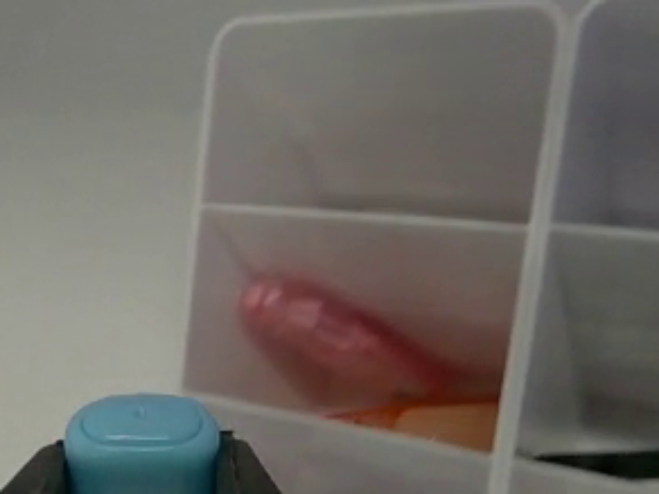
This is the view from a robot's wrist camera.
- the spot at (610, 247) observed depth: 8 in
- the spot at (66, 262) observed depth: 16 in
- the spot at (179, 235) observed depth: 16 in
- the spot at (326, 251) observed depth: 10 in
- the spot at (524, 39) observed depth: 9 in
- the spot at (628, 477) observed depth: 8 in
